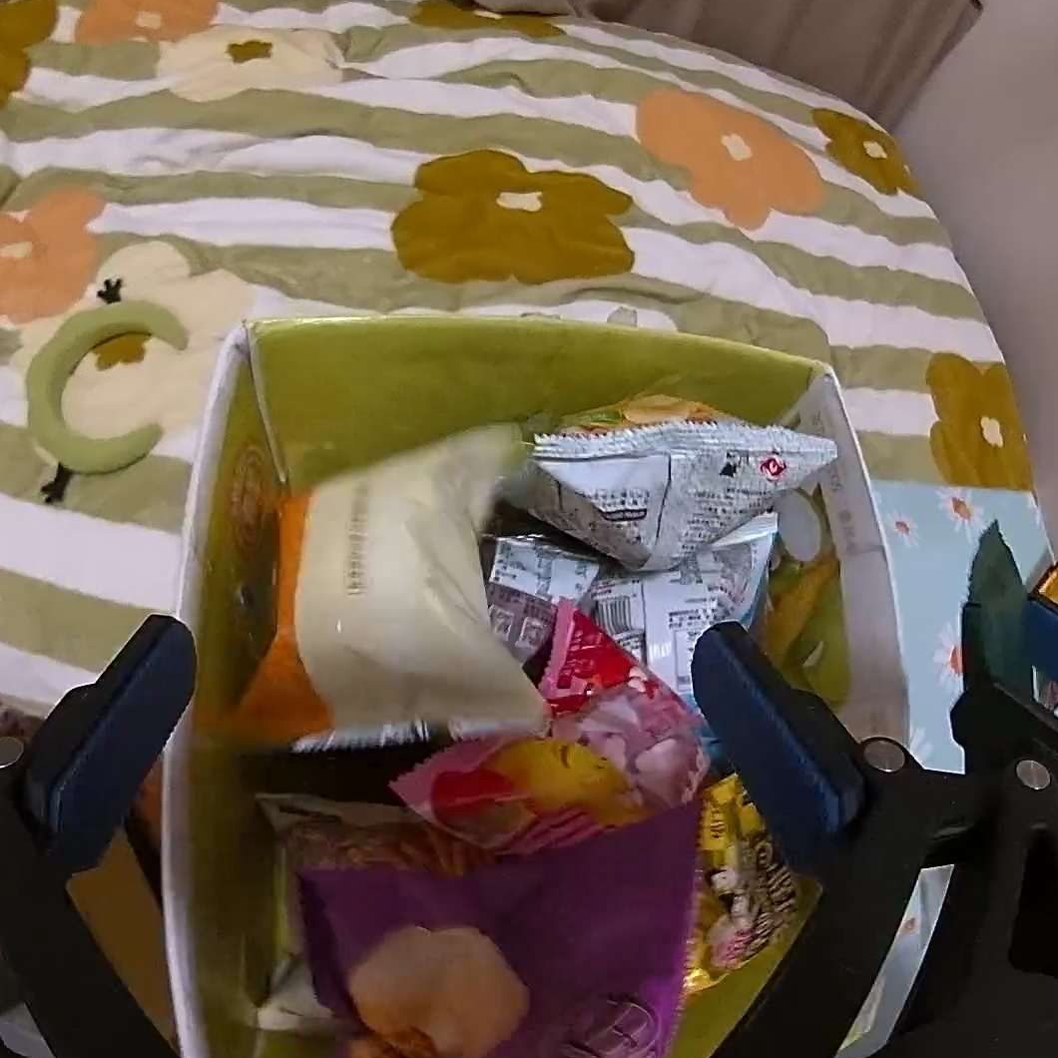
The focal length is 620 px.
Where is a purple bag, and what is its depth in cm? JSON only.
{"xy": [498, 971], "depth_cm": 10.3}
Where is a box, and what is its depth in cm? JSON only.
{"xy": [528, 362], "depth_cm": 23.9}
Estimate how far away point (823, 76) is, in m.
0.98
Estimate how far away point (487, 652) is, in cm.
17.3
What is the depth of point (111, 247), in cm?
60.1
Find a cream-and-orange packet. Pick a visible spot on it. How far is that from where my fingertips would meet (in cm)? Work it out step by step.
Where the fingertips would meet: at (445, 613), depth: about 13.1 cm
Cream-and-orange packet: at (398, 612), depth: about 17.5 cm
Ahead = object depth - fingertip depth = 17.5 - 13.1 = 4.4 cm
Right of the fingertips: about -1.4 cm
Down from the fingertips: about 1.1 cm
Straight-line distance = sqrt(ahead^2 + right^2 + down^2) = sqrt(4.4^2 + (-1.4)^2 + 1.1^2) = 4.7 cm
